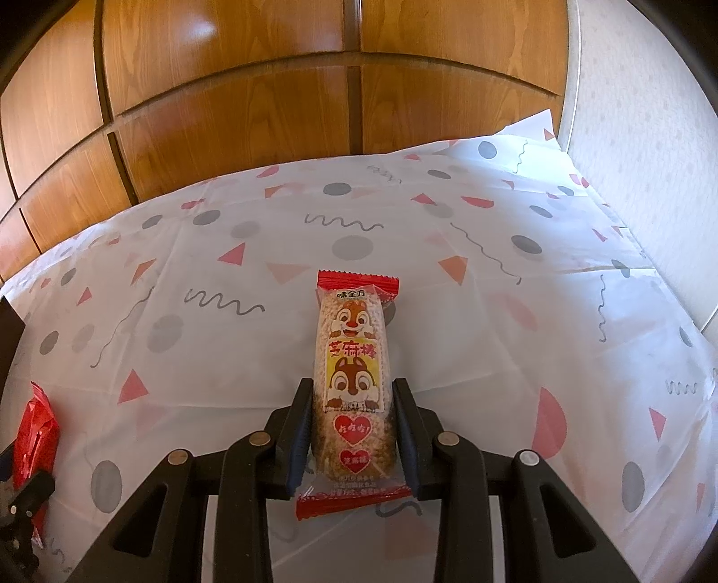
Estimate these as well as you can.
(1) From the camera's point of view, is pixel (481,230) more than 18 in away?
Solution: nope
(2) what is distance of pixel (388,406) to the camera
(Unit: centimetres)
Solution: 10.1 cm
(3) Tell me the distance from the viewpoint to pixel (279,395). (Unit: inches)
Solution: 4.9 in
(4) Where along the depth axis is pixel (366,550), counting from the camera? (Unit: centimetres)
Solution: 7.6 cm
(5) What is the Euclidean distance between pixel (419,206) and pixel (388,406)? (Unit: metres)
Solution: 0.205 m
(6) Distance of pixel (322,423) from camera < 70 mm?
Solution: nope
